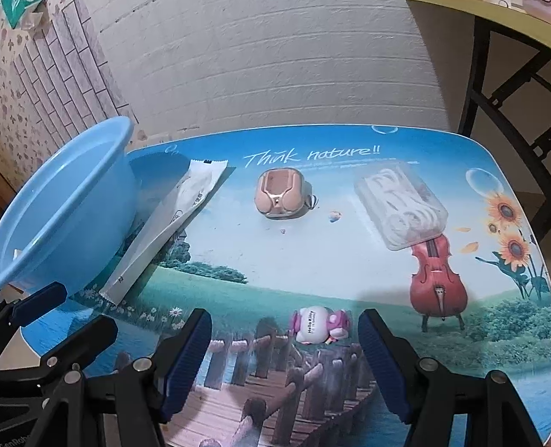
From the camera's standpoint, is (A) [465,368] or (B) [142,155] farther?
(B) [142,155]

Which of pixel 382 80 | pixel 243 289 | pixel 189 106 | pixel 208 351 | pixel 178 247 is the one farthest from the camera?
pixel 189 106

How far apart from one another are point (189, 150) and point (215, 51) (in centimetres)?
47.7

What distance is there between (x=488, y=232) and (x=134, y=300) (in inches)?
12.55

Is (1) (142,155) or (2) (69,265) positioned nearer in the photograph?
(2) (69,265)

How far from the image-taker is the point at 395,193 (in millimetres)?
197

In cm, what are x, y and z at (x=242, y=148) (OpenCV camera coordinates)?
(-4.2, -9.6, 32.1)

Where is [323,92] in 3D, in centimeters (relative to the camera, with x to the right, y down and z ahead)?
(13.6, -38.5, 68.5)

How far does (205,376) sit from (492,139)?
994 mm

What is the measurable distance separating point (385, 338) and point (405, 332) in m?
0.077

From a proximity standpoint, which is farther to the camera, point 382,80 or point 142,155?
point 382,80

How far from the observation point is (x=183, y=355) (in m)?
0.079

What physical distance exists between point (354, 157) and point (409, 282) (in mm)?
154

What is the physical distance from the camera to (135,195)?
0.266 m

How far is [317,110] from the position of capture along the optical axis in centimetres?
73.6

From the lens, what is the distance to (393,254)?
18.2cm

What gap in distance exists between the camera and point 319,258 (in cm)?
19.3

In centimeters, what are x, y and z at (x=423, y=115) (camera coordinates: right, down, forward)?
(44.9, -34.1, 66.1)

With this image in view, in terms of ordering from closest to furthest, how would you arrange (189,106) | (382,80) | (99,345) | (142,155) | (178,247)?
(99,345), (178,247), (142,155), (382,80), (189,106)

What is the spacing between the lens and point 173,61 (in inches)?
25.38

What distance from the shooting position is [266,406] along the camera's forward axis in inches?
5.03

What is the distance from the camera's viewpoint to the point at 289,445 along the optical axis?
0.109 m

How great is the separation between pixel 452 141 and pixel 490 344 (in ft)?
0.831
